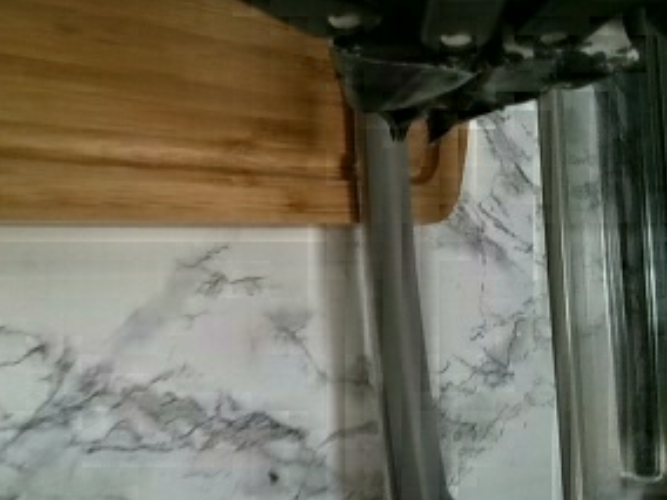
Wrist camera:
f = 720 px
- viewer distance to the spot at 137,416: 21.1 centimetres.
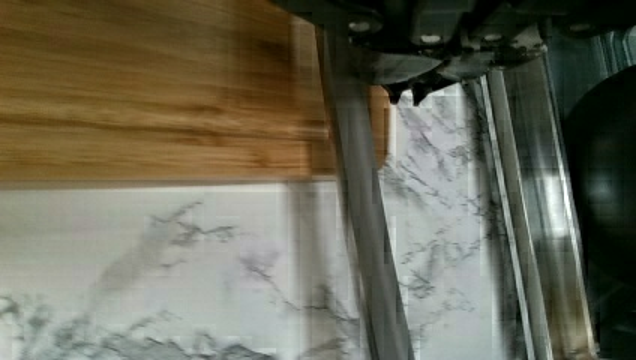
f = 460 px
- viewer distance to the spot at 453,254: 29.0 centimetres.
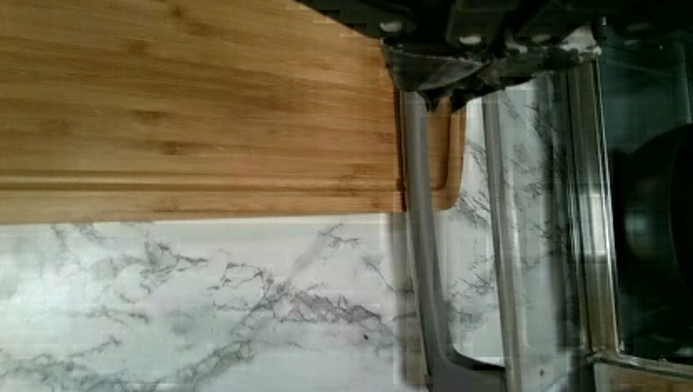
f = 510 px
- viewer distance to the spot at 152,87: 26.7 centimetres.
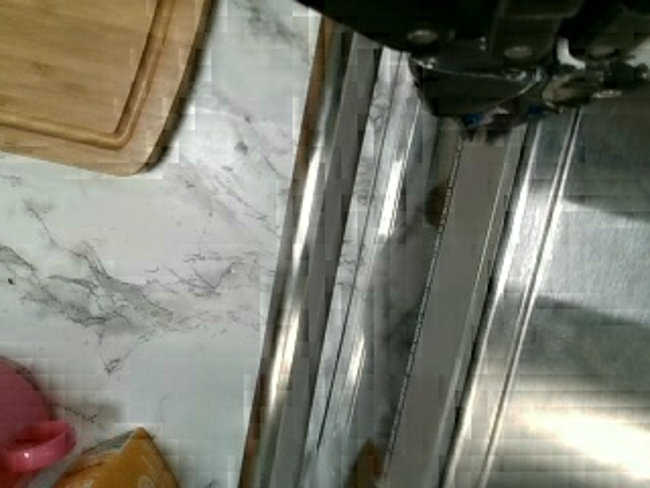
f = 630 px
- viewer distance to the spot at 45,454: 37.4 centimetres.
